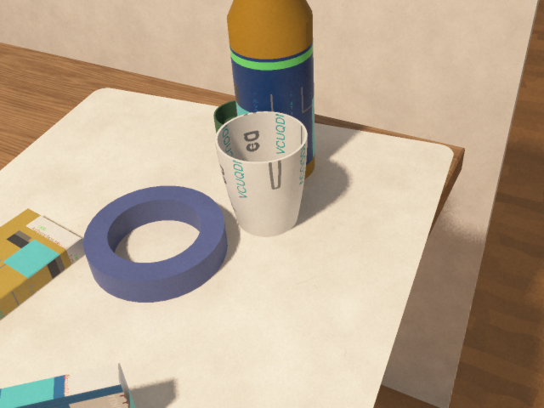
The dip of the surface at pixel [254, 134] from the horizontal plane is 86°.
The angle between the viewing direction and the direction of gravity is 50°.
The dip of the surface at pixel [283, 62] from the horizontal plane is 90°.
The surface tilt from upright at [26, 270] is 90°.
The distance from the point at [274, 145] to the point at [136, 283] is 0.166 m.
